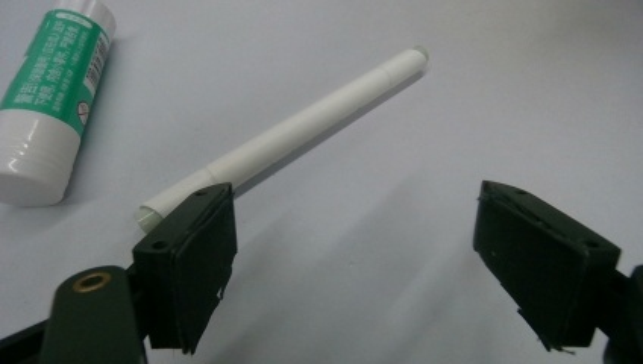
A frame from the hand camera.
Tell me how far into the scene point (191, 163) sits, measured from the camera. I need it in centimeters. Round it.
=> The distance between the lens and point (191, 163) is 14 centimeters.
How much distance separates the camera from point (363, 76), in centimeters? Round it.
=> Measured from the camera, point (363, 76) is 15 centimeters away.
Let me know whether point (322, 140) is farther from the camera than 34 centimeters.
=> Nope
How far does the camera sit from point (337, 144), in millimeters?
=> Measured from the camera, point (337, 144) is 144 millimeters away.
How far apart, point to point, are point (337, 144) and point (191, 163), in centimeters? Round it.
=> distance from point (337, 144) to point (191, 163) is roughly 6 centimeters
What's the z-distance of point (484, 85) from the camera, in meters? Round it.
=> The range from the camera to point (484, 85) is 0.17 meters.
